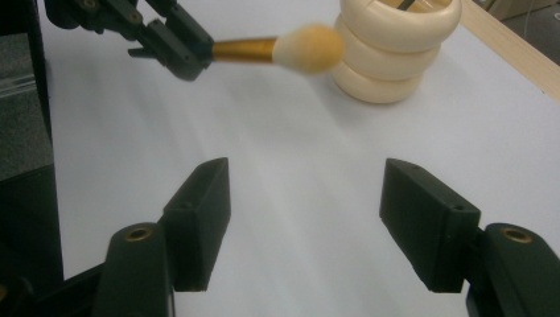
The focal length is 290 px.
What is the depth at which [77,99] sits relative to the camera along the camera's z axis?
0.283 meters

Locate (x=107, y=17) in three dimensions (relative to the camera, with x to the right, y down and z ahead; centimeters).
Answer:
(-10.3, -8.5, 17.1)

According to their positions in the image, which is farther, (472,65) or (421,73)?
(472,65)

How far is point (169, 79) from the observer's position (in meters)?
0.304

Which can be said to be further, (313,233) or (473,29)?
(473,29)

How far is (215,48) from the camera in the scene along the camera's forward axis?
0.196m

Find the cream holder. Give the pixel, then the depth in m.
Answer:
[388,65], 0.252 m

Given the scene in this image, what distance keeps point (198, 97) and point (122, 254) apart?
10.02 inches

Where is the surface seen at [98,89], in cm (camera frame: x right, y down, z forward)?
(-18.5, -7.1, 29.1)

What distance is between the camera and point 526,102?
31.7 cm

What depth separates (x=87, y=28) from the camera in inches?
6.83

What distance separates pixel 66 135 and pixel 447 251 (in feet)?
1.012

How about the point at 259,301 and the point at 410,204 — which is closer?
the point at 410,204

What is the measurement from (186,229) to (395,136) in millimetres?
257

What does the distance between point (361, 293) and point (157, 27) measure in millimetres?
228

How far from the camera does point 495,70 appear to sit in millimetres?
340

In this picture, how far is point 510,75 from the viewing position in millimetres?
336

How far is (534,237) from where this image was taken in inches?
2.56
